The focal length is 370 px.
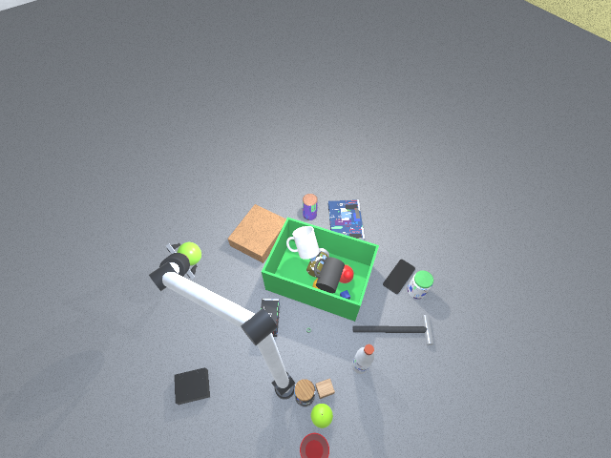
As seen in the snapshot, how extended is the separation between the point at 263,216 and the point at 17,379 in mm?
1077

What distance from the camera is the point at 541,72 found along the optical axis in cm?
225.3

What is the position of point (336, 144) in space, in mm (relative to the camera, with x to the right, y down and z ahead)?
(164, -446, 1934)

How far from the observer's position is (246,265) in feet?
5.104

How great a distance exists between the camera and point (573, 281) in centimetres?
151.1

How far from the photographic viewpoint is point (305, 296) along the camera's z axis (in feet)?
4.583

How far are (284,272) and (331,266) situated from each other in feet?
0.877

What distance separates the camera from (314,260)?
1.444 meters

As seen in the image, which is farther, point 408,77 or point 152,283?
point 408,77

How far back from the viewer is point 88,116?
6.742ft

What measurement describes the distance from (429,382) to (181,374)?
87.4 centimetres

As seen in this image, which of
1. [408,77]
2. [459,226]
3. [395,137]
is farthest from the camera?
[408,77]

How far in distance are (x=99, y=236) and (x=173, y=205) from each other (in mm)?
340

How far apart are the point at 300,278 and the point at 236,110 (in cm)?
110.6

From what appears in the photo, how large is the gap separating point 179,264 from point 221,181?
2.752 feet

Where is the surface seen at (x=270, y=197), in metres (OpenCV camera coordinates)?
(-0.166, -0.153, 1.750)

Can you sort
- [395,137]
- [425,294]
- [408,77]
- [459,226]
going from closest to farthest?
1. [425,294]
2. [459,226]
3. [395,137]
4. [408,77]

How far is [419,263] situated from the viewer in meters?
1.558

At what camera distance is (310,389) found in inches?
45.84

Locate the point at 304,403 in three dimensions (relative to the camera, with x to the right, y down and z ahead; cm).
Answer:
(-0.5, 55.8, 117.5)

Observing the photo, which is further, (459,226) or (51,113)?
(51,113)

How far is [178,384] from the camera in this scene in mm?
1265

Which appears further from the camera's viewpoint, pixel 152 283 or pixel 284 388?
pixel 152 283
